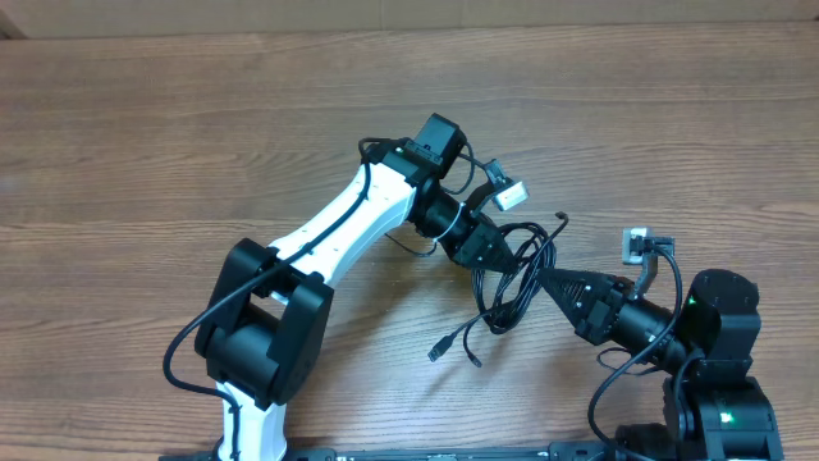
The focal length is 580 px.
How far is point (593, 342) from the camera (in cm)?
60.8
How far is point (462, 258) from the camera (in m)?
0.705
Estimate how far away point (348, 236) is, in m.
0.529
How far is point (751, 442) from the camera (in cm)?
50.7
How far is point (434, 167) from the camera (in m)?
0.630
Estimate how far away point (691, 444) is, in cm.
53.2
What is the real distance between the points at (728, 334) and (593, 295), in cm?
15.0
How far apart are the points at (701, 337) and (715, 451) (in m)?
0.100
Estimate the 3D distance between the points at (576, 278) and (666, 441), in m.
0.229
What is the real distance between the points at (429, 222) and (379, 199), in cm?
15.0
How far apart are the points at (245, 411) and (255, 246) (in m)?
0.169
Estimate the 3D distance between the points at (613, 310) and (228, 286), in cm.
38.0
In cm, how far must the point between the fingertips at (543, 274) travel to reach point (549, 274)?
1.1
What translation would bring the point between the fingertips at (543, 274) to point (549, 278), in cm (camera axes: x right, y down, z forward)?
0.5, 0.4, -1.0
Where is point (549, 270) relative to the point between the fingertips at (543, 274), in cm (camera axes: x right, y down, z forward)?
0.5, -0.5, -1.0
